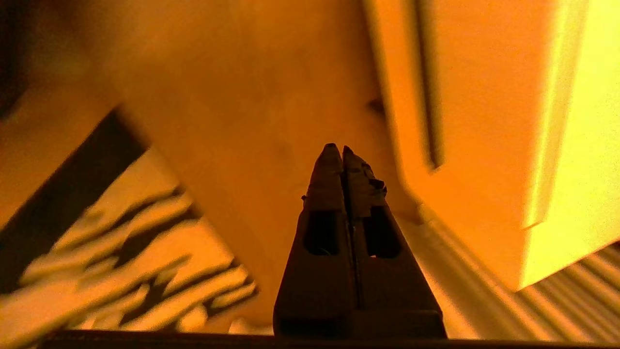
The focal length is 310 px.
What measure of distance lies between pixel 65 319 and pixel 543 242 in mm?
909

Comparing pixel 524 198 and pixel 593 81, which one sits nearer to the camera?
pixel 593 81

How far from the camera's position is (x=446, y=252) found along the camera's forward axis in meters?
0.805

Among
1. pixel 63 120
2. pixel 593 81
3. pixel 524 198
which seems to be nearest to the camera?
pixel 593 81

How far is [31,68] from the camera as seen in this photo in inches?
18.88

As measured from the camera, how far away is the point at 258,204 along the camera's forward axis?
73.1cm

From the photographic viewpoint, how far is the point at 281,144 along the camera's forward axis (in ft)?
2.223

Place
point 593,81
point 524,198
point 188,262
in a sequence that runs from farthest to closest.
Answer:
point 188,262 > point 524,198 > point 593,81

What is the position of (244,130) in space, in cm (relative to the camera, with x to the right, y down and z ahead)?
(-13.9, -9.3, 63.7)

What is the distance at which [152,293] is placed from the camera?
0.736 meters

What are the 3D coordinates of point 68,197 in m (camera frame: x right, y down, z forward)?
(-0.457, 0.039, 0.581)

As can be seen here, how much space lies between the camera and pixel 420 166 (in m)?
0.535

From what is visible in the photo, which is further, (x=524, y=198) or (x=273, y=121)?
(x=273, y=121)

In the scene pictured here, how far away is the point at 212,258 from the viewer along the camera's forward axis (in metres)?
0.759

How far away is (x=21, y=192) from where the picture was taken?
1.813 ft

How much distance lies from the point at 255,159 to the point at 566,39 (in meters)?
0.547

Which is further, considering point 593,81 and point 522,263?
point 522,263

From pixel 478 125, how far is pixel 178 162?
1.736ft

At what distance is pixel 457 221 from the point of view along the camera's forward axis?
1.607ft

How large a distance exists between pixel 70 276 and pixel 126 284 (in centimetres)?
10.6

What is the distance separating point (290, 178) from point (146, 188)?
0.982ft

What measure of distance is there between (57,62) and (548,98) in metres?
0.644

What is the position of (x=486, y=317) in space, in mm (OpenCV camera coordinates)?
(364, 296, 661)
